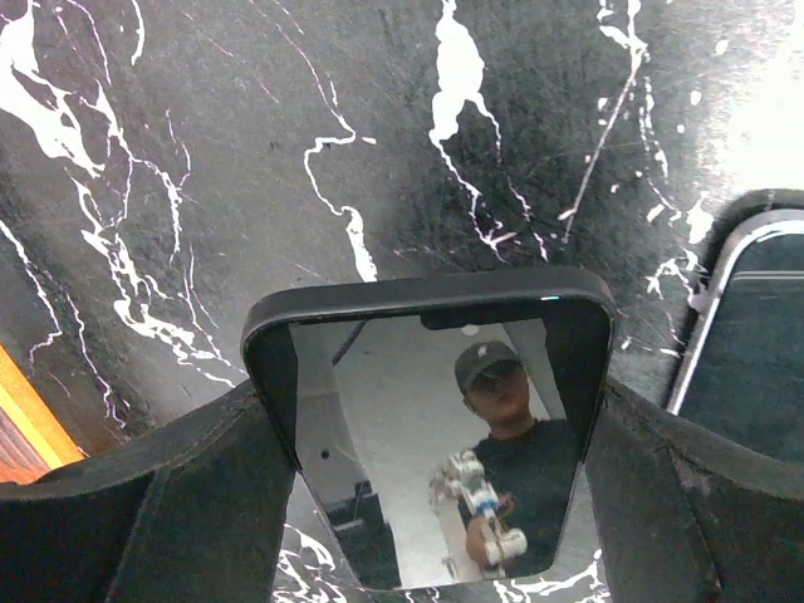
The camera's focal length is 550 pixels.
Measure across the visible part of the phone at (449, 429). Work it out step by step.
Physical size ≈ 6.9 cm
Opposite edges: (287, 444), (595, 417)
Size in pixels = √((595 − 287)² + (444 − 417)²) = 309 px
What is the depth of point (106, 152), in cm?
16.0
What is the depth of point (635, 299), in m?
0.148
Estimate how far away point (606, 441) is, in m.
0.119
